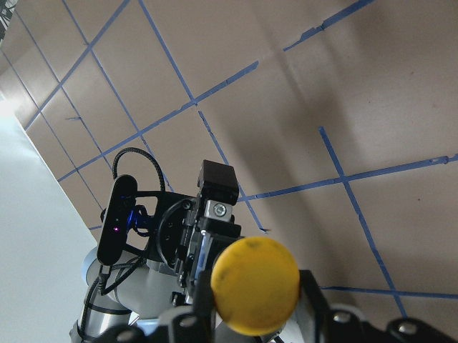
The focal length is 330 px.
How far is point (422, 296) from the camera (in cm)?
58.5
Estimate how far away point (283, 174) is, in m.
0.641
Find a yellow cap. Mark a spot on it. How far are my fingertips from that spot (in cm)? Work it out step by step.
Where the fingertips would meet: pixel (255, 293), depth ≈ 16.0 cm
Yellow cap: pixel (256, 286), depth ≈ 13.8 cm
Forward = object depth − fingertip depth = 13.8 − 16.0 = -2.2 cm
Right of the fingertips ≈ -0.1 cm
Down from the fingertips ≈ -1.1 cm
Straight-line distance = √(forward² + right² + down²) = √((-2.2)² + (-0.1)² + (-1.1)²) = 2.5 cm
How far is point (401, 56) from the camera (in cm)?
43.0
